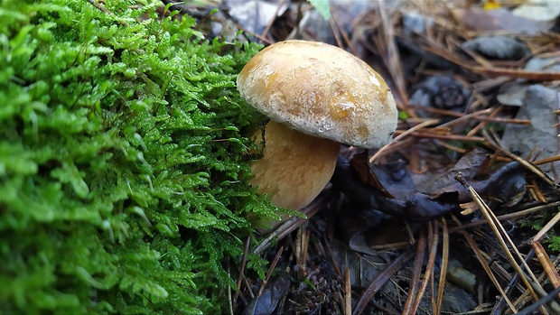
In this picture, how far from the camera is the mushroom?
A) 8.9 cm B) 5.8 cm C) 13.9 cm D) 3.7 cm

C)

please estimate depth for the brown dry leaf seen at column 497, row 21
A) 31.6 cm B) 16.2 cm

A)

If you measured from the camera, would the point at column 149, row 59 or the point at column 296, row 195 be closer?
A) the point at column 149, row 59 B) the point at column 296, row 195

A)

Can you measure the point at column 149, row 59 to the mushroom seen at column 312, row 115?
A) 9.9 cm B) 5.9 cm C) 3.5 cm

B)

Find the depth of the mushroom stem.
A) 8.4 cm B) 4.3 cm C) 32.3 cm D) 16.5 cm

D)

